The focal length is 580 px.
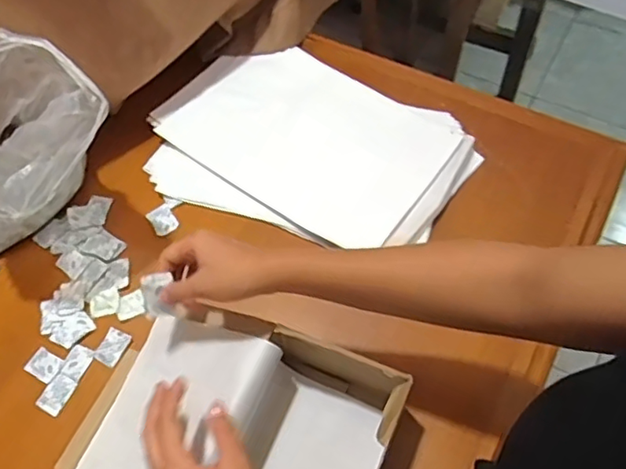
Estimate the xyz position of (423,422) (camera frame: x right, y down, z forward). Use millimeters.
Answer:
(112, 191, 592)

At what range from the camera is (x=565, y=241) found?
0.717 meters

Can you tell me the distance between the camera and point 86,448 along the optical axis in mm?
538

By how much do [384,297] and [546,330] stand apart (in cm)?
12.6

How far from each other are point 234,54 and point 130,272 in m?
0.375

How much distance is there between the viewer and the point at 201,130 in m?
0.777

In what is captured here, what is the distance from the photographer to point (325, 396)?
603 millimetres

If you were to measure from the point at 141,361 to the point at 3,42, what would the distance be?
0.321m

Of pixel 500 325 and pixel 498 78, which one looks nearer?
pixel 500 325

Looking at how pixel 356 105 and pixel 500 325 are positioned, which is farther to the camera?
pixel 356 105

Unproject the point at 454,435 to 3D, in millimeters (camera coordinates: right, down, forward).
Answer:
(143, 202, 585)

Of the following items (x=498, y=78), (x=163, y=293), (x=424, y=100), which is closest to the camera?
(x=163, y=293)

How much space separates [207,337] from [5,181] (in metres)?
0.270

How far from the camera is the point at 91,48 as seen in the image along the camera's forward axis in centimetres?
66.8

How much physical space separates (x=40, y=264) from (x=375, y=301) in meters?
0.448

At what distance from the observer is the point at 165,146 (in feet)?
2.536

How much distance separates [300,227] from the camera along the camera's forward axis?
70.3 centimetres

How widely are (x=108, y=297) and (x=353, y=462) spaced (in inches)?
13.07

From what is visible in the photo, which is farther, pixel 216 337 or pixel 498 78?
pixel 498 78

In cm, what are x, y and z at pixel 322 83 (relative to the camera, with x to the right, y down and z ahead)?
(1.3, -21.1, 80.9)

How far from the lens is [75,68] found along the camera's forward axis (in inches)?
20.97

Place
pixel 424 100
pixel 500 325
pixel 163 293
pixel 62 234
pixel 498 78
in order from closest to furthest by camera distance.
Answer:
pixel 500 325
pixel 163 293
pixel 62 234
pixel 424 100
pixel 498 78

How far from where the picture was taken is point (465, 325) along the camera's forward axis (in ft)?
1.484
